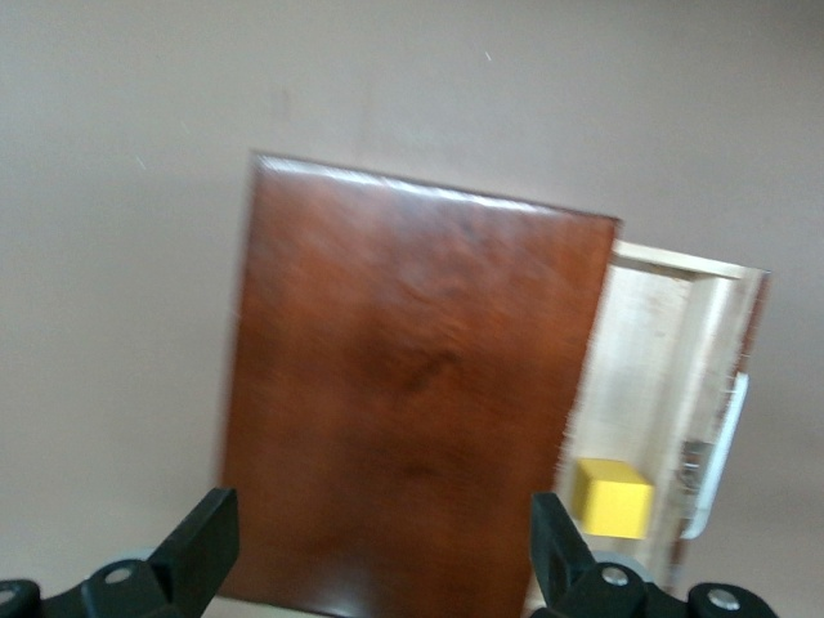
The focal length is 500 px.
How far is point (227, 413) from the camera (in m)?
0.37
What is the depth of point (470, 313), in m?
0.35
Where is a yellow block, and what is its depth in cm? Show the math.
Position in the image: (613, 496)
Edge pixels: (608, 536), (617, 461)
Span in the image = √((617 - 608)² + (536 - 461)²) = 76 px
True span ≈ 6.6 cm
Depth = focal length × true span / span in the image = 500 × 6.6 / 76 = 43.4 cm
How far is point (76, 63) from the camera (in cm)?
53.4
